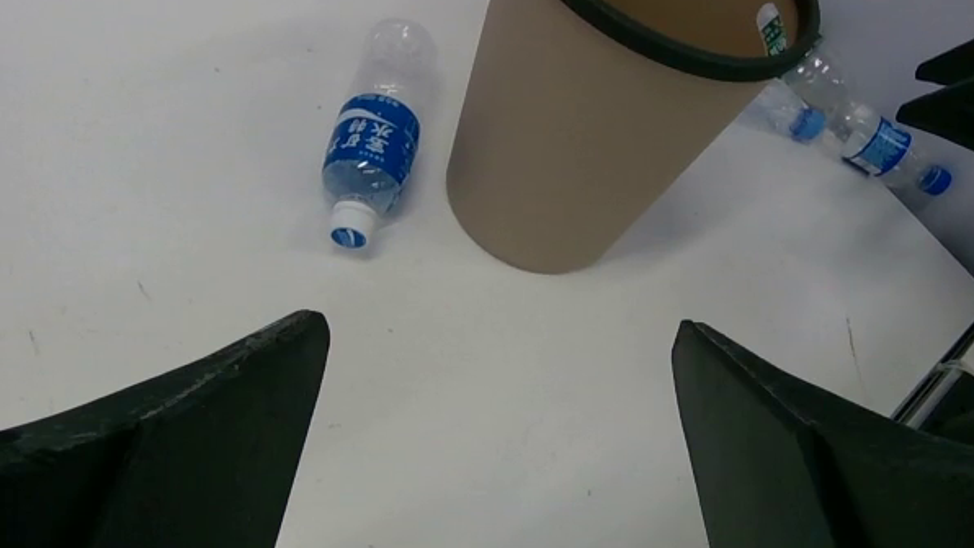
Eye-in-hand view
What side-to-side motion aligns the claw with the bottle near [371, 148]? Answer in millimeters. left: 105
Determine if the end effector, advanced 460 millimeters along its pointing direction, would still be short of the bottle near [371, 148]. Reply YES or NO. NO.
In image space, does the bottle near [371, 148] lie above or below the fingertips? Above.
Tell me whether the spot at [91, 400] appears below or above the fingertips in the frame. Below.
